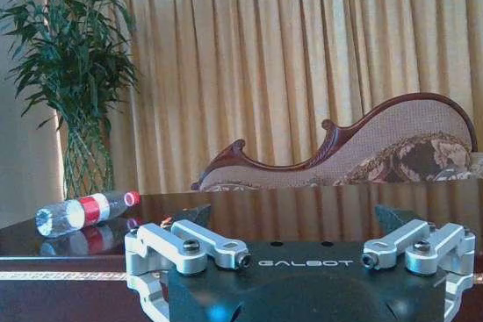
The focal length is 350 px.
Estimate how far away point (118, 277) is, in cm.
53.4
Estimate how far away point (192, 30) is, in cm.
275.9
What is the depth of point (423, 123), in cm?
189.9
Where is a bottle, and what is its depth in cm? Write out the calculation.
Location: (83, 211)
Opposite edges: (83, 196), (91, 224)
Span in pixels = √((91 - 83)² + (224 - 196)²) = 29 px
Real span ≈ 5.8 cm
Distance = focal length × real span / span in pixels = 350 × 5.8 / 29 = 70.0 cm
